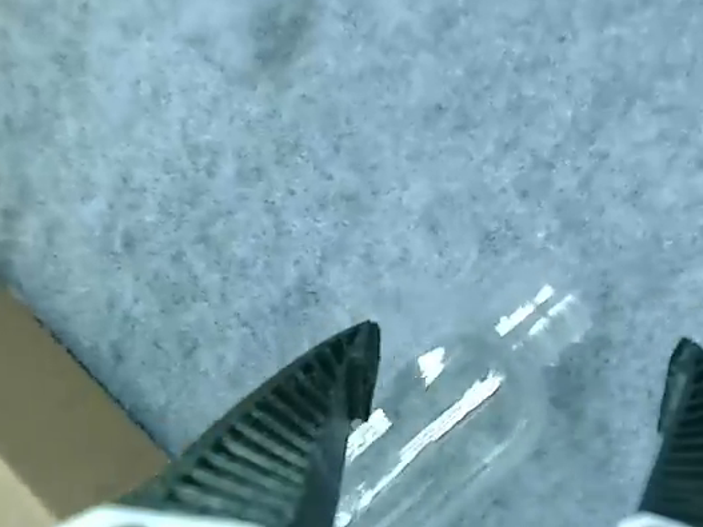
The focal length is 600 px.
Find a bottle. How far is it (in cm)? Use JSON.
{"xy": [458, 418], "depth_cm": 15.4}
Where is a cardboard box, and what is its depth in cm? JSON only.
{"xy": [66, 451], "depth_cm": 15.4}
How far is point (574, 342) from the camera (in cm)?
14.4
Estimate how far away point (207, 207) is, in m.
0.165
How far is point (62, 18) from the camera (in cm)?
17.2
